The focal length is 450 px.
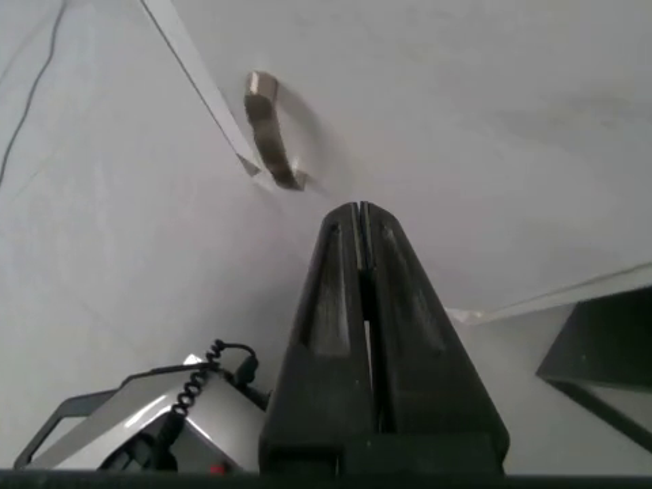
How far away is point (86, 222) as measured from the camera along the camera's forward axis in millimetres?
1032

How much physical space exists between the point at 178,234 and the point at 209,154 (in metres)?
0.190

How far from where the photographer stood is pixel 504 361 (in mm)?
838

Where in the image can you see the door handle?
(265, 129)

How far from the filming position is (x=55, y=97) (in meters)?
1.074

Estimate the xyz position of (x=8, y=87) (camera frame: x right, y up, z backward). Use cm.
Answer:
(-79.2, 39.2, -110.4)

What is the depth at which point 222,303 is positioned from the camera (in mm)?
955

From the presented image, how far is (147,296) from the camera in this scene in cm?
98.8

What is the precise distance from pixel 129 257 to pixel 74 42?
1.835 ft

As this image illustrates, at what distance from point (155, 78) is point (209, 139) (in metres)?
0.213

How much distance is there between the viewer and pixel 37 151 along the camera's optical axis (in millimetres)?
1073

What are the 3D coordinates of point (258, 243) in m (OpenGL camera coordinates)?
(-0.143, 0.002, -0.947)

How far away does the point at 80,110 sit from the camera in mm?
1055

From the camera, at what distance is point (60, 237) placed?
104.2 centimetres

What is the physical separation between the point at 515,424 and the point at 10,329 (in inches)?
43.98
